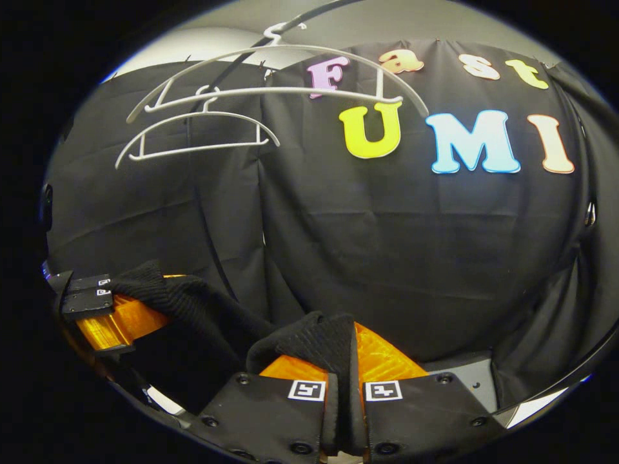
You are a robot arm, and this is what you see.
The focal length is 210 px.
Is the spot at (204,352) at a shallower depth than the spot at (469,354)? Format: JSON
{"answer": true}
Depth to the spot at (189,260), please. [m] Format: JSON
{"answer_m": 0.725}
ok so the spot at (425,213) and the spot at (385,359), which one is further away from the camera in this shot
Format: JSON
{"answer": "spot at (425,213)"}
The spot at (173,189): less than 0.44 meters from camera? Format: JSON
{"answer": false}
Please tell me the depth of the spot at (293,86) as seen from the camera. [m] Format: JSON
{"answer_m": 0.928}
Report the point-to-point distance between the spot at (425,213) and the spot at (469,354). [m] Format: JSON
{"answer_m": 0.880}
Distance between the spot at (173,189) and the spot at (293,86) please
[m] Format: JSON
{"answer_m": 0.918}
